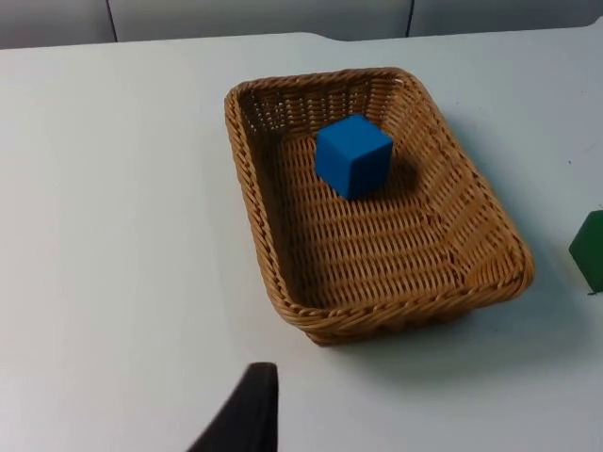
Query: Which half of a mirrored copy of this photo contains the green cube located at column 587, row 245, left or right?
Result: left
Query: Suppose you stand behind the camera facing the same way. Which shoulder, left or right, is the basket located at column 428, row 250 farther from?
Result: left
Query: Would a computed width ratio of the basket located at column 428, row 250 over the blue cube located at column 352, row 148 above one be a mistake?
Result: no
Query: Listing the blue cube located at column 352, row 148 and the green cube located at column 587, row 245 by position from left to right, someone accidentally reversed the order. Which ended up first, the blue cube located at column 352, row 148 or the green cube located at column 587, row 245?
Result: the green cube
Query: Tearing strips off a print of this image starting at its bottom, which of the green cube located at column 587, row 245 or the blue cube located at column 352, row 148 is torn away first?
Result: the green cube
